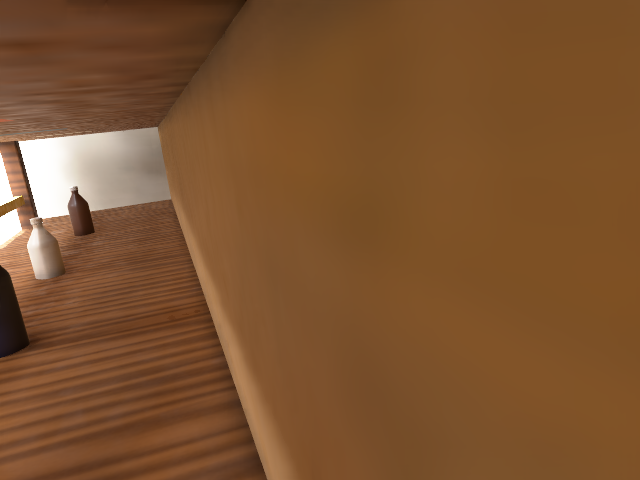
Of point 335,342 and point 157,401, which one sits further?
point 157,401

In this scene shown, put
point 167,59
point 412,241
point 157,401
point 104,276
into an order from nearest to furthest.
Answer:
point 412,241, point 167,59, point 157,401, point 104,276

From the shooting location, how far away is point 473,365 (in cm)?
9.9

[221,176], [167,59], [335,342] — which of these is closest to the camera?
[335,342]

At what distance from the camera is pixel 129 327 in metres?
1.043

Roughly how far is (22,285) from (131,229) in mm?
741

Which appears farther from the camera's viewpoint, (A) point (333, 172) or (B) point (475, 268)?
(A) point (333, 172)

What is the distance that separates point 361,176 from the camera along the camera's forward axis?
0.444 feet

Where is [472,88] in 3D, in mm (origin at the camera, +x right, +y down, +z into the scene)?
(27, -27, 83)

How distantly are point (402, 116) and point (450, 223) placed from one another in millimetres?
28

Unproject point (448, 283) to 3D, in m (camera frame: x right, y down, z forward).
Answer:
(0.028, 0.010, 0.102)

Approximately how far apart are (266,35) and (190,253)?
4.750ft

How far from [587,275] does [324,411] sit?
0.603 feet

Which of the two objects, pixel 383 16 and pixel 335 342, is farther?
pixel 335 342

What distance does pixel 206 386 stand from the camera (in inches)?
30.19

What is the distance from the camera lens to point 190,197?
0.971m

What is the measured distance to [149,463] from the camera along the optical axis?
0.601 metres

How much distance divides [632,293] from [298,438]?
0.283 metres

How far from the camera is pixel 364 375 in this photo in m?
0.165

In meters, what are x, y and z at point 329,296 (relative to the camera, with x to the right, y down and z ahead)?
(0.004, 0.023, 0.186)

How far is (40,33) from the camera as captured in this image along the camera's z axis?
0.243 metres

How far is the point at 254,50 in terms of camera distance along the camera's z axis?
22.8cm

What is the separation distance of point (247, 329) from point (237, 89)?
255mm
